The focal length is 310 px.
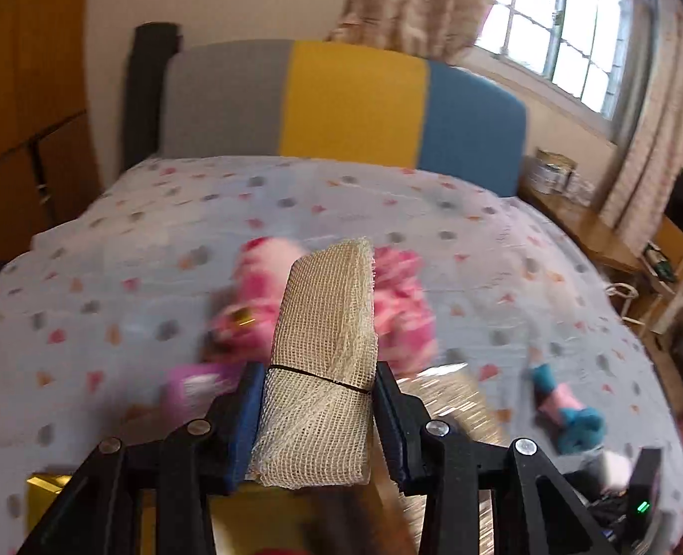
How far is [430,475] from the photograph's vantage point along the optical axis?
0.203 ft

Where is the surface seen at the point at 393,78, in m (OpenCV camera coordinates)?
(0.155, -0.547, 0.709)

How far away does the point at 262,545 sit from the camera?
18.0 centimetres

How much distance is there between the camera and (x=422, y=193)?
68.7cm

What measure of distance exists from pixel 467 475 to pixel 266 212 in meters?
0.529

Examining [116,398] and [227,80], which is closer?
[116,398]

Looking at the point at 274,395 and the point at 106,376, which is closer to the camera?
the point at 274,395

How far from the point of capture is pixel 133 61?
635 mm

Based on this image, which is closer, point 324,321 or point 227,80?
point 324,321

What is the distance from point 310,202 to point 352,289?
46.1 centimetres

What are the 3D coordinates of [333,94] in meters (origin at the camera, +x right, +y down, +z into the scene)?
(-0.012, -0.492, 0.718)

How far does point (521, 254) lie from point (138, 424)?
2.180ft

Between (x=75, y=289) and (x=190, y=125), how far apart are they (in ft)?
1.978

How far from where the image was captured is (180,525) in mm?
38

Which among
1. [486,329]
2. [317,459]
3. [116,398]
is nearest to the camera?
[317,459]

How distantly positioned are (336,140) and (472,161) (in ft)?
1.358

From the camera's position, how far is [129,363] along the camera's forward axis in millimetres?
279

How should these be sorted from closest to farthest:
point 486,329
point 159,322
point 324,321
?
point 324,321 → point 159,322 → point 486,329

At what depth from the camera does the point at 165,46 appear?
2.124ft

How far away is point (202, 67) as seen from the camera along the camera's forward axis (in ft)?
2.149

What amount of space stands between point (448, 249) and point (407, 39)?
732 mm

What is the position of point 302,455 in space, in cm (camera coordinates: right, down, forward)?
(-1.2, 5.7, 8.6)

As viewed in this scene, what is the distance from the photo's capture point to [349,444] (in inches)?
3.59
